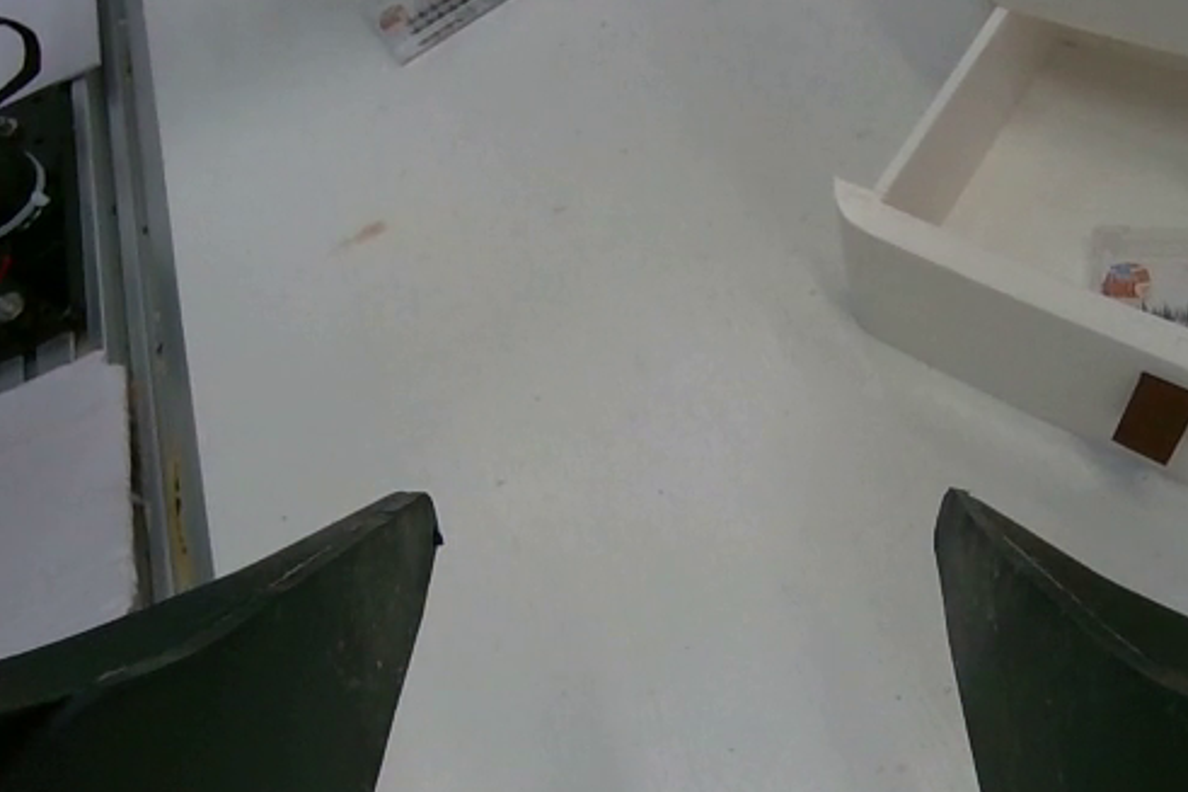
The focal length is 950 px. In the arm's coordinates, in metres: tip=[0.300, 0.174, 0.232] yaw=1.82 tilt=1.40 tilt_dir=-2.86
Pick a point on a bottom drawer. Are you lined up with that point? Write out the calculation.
Bottom drawer: at (1058, 134)
Going straight down, the gripper lands at: (810, 752)
Offset right in the picture ≈ 0.122 m
Offset up in the picture ≈ 0.259 m
Picture right, in the arm's axes = (cos(yaw), sin(yaw)) = (cos(1.82), sin(1.82)) = (-0.247, 0.969)
Picture up, in the arm's axes = (-sin(yaw), cos(yaw)) = (-0.969, -0.247)
Move = offset right × picture right + offset up × picture up = 0.122 × (-0.247, 0.969) + 0.259 × (-0.969, -0.247) = (-0.281, 0.054) m
Target = tip + move = (0.300, 0.174) + (-0.281, 0.054) = (0.019, 0.228) m
Length of the move = √((-0.281)² + 0.054²) = 0.286 m
Lined up (within 0.02 m)? 0.286 ≥ 0.02, so no
